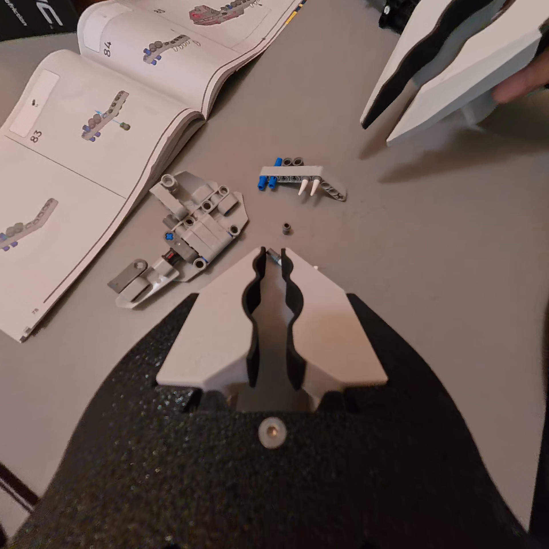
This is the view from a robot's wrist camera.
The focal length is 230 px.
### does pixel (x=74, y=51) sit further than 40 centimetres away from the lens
no

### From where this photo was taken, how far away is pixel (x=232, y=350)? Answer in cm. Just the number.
7.2

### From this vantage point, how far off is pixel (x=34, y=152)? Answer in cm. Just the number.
17.0

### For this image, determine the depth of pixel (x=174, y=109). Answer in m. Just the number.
0.167

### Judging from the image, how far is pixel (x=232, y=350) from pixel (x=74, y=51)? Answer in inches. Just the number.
11.9

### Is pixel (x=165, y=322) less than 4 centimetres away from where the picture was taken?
no

